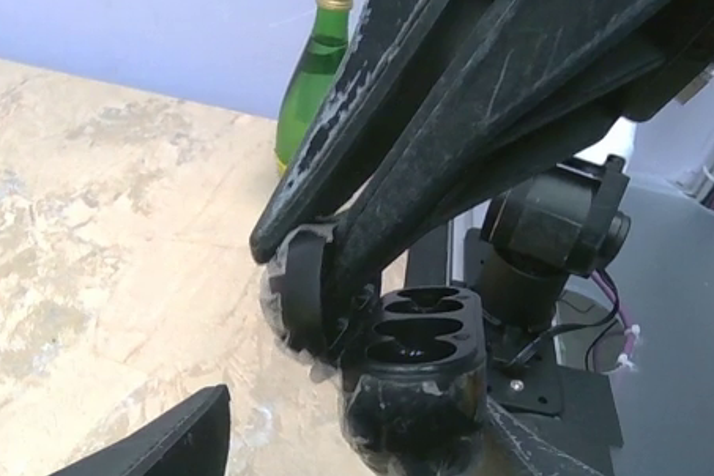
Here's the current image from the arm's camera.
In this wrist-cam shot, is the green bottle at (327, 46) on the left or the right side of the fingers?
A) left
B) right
A)

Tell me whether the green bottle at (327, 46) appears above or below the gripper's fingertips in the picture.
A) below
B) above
B)

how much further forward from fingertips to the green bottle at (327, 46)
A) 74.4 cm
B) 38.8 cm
B)

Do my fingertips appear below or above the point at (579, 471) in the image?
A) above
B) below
A)

